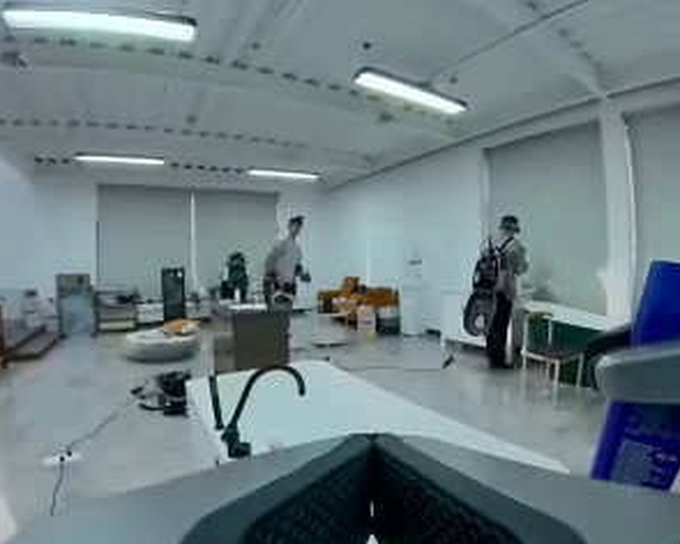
the camera and the spot at [132, 485] less than 0.79 m apart? True or false?
=> False.
how far past the blue bottle located at [644, 446] is the spot at [162, 402], depth-wise
=> 2.38 m.
Who's closer to the camera, the spot at [570, 250] or the spot at [116, 289]?
=> The spot at [570, 250].
distance camera the spot at [602, 178]
=> 2.93 m.
